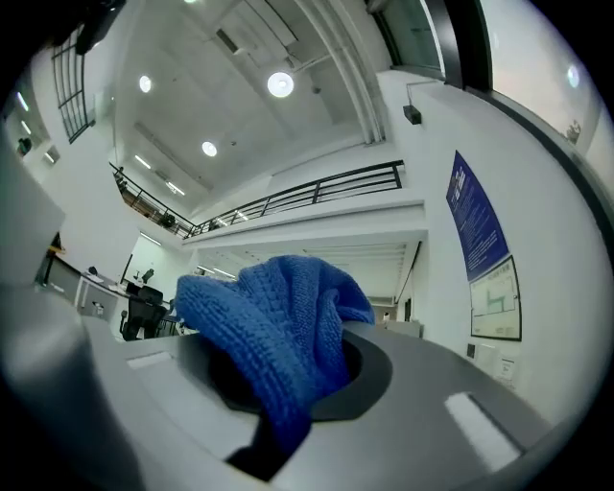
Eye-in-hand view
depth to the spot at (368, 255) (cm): 240
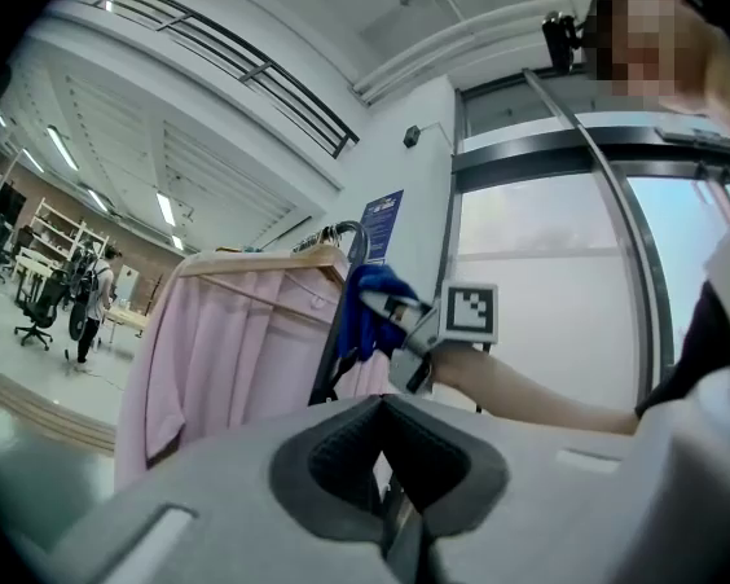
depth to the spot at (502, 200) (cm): 102
